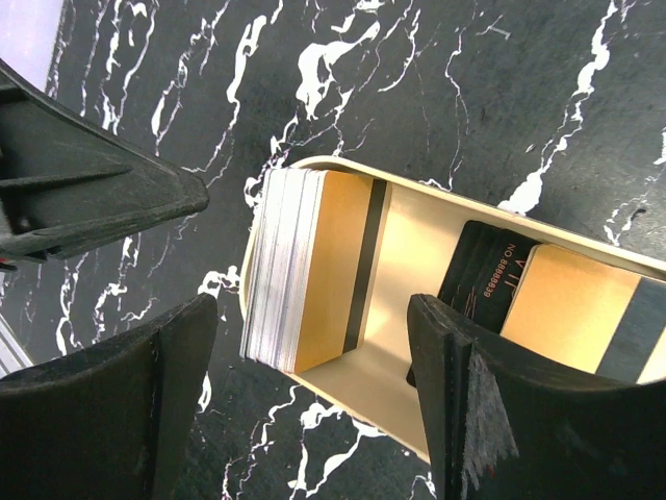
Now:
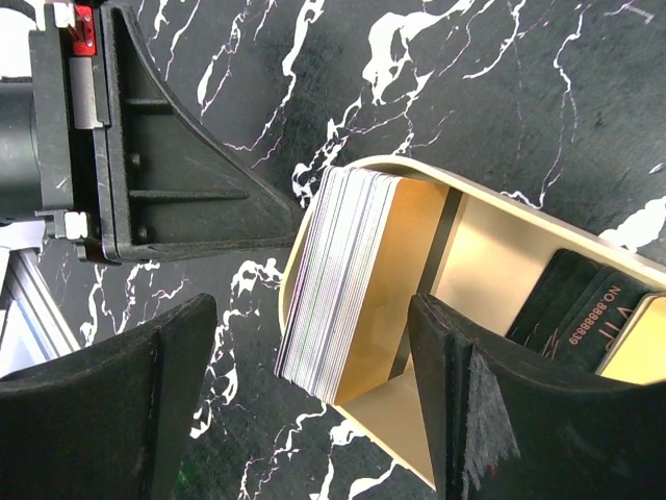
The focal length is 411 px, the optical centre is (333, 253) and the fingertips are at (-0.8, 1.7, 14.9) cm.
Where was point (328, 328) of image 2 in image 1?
[282, 304]
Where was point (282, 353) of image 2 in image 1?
[246, 334]
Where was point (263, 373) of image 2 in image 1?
[234, 374]
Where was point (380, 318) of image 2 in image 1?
[328, 296]
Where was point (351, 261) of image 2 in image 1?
[295, 244]
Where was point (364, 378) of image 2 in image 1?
[320, 349]
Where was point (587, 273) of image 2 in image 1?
[490, 237]
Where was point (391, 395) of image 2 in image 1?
[350, 367]
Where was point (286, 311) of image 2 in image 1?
[247, 302]
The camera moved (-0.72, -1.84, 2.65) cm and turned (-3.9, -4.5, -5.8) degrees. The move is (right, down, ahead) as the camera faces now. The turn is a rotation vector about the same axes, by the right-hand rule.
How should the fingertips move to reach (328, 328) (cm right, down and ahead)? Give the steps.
Same point in image 1: (282, 304)
Lens distortion: small
With the camera's turn undone = (282, 304) rotated by (3.9, 4.5, 5.8) degrees = (311, 272)
Parallax in y = 272 − 328 = -56 px
Pixels from centre = 272 − 253 = 19 px
Depth = (focal length × move down − pixels from centre × move ahead) / parallax = (411 × (-1.84) − 19 × 2.65) / (-56) = (-756.24 − 50.35) / (-56) = -806.59 / (-56) = 14.4 cm
Right of the camera = (x − centre x) × depth / focal length = (328 − 333) × 14.4 / 411 = -0.2 cm
Down from the camera = (y − centre y) × depth / focal length = (328 − 253) × 14.4 / 411 = 2.6 cm
Offset = (right, down, depth) − fingertips = (-0.2, 2.6, 14.4) − (-0.8, 1.7, 14.9) = (0.6, 0.9, -0.5) cm
Between the fingers? yes
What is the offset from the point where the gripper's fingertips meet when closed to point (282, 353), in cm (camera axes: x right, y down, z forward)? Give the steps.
Same point in image 1: (246, 334)
Lens distortion: small
With the camera's turn undone = (246, 334) rotated by (3.9, 4.5, 5.8) degrees = (274, 297)
Parallax in y = 297 − 353 = -56 px
Pixels from centre = 297 − 253 = 44 px
Depth = (focal length × move down − pixels from centre × move ahead) / parallax = (411 × (-1.84) − 44 × 2.65) / (-56) = (-756.24 − 116.6) / (-56) = -872.84 / (-56) = 15.6 cm
Right of the camera = (x − centre x) × depth / focal length = (282 − 333) × 15.6 / 411 = -1.9 cm
Down from the camera = (y − centre y) × depth / focal length = (353 − 253) × 15.6 / 411 = 3.8 cm
Offset = (right, down, depth) − fingertips = (-1.9, 3.8, 15.6) − (-0.8, 1.7, 14.9) = (-1.1, 2.1, 0.7) cm
Between the fingers? no
